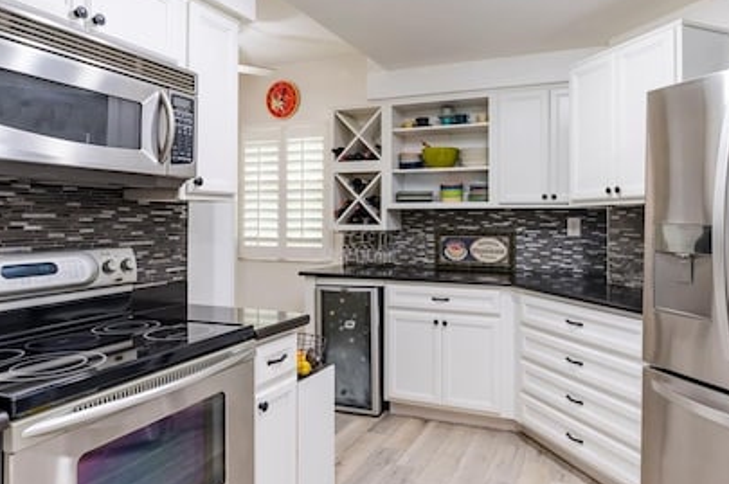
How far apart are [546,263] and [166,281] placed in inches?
95.7

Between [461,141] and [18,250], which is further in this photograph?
[461,141]

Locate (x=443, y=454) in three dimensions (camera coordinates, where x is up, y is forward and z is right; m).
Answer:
(-1.18, 2.94, 0.45)

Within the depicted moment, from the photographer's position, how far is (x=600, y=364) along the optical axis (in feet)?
7.91

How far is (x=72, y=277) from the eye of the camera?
6.13ft

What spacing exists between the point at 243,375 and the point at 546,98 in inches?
103

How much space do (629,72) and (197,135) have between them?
2.06 metres

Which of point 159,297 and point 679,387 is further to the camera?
point 159,297

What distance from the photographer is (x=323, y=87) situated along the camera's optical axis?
428 centimetres

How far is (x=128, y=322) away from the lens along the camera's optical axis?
194 cm

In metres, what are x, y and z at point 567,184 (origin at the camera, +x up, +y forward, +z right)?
(0.37, 3.21, 1.30)

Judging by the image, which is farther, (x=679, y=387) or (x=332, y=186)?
(x=332, y=186)

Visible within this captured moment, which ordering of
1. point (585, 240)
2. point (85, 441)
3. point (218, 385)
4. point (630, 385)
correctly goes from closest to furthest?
point (85, 441) → point (218, 385) → point (630, 385) → point (585, 240)

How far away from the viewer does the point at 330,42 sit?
3.81 m

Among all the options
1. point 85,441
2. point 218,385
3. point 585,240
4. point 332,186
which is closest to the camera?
point 85,441

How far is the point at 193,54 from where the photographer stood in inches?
82.5

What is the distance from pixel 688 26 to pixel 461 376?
2265 mm

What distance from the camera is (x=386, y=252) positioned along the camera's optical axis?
407 cm

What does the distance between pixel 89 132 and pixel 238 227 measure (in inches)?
123

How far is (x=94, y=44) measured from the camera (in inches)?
64.2

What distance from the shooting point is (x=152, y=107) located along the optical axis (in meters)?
1.80

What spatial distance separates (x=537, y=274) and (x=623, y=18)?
1.69 metres

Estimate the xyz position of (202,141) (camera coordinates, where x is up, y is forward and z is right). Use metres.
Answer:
(0.41, 2.13, -0.65)
